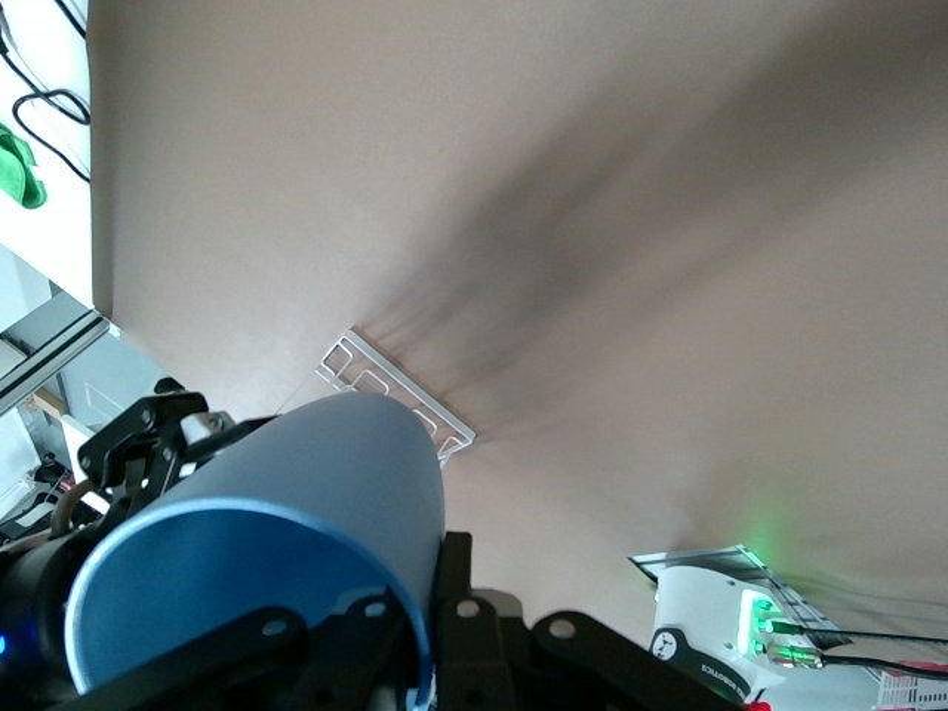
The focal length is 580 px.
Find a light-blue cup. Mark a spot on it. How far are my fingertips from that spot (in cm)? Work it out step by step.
Where the fingertips would meet: at (440, 566), depth ≈ 16.4 cm
Light-blue cup: at (317, 514), depth ≈ 11.0 cm
Ahead = object depth - fingertip depth = 11.0 - 16.4 = -5.4 cm
Right of the fingertips ≈ -2.0 cm
Down from the fingertips ≈ -3.0 cm
Distance = √(ahead² + right² + down²) = √((-5.4)² + (-2.0)² + (-3.0)²) = 6.5 cm
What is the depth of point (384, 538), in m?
0.12
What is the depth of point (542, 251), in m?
0.53
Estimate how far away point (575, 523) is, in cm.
85.5
